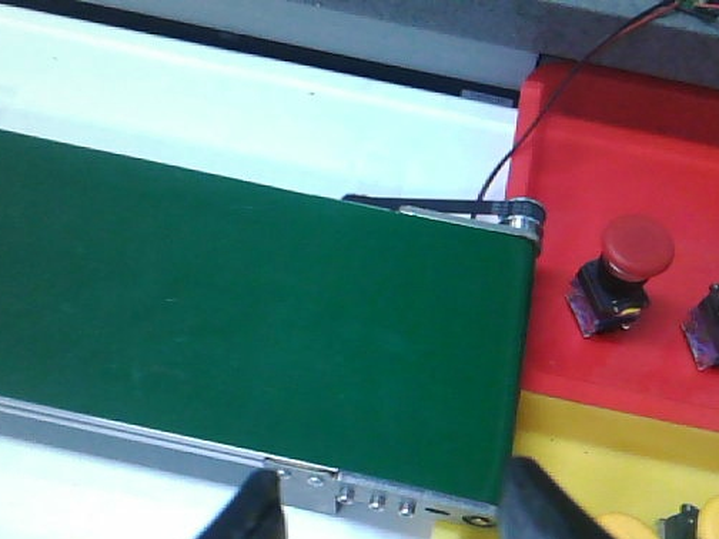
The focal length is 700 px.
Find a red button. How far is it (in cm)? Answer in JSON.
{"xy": [638, 245], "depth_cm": 37.5}
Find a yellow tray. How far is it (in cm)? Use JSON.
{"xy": [638, 466], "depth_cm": 39.5}
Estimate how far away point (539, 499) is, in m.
0.096
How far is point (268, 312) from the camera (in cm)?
35.3
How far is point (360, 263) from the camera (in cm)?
36.9
